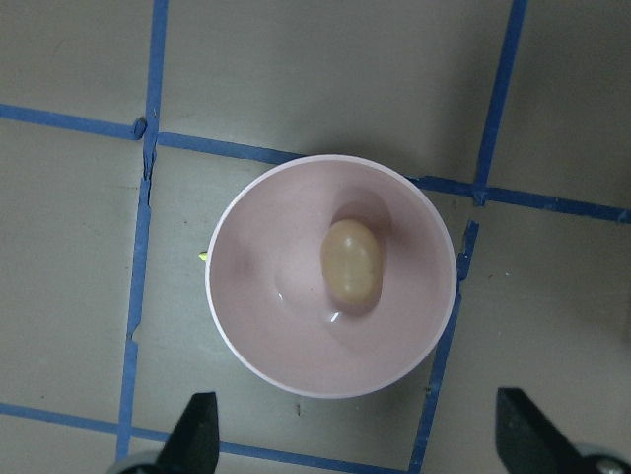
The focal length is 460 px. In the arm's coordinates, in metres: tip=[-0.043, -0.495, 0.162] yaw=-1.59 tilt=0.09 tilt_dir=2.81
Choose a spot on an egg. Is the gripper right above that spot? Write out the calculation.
Egg: at (351, 254)
Spot straight below the gripper: (343, 287)
Error right in the picture ≈ 0.005 m
Error up in the picture ≈ 0.022 m
Picture right, in the arm's axes = (cos(yaw), sin(yaw)) = (cos(-1.59), sin(-1.59)) = (-0.019, -1.000)
Picture up, in the arm's axes = (-sin(yaw), cos(yaw)) = (1.000, -0.019)
Move = error right × picture right + error up × picture up = 0.005 × (-0.019, -1.000) + 0.022 × (1.000, -0.019) = (0.022, -0.005) m
New position = tip + move = (-0.043, -0.495) + (0.022, -0.005) = (-0.021, -0.500) m
Length of the move = √(0.022² + (-0.005)²) = 0.023 m
Lined up (within 0.02 m)? 0.023 ≥ 0.02, so no
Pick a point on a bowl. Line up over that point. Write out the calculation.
Bowl: at (318, 348)
Spot straight below the gripper: (343, 287)
Error right in the picture ≈ -0.017 m
Error up in the picture ≈ -0.048 m
Picture right, in the arm's axes = (cos(yaw), sin(yaw)) = (cos(-1.59), sin(-1.59)) = (-0.019, -1.000)
Picture up, in the arm's axes = (-sin(yaw), cos(yaw)) = (1.000, -0.019)
Move = error right × picture right + error up × picture up = -0.017 × (-0.019, -1.000) + (-0.048) × (1.000, -0.019) = (-0.048, 0.018) m
New position = tip + move = (-0.043, -0.495) + (-0.048, 0.018) = (-0.091, -0.477) m
Length of the move = √((-0.048)² + 0.018²) = 0.051 m
Lined up already (within 0.02 m)? 0.051 ≥ 0.02, so no
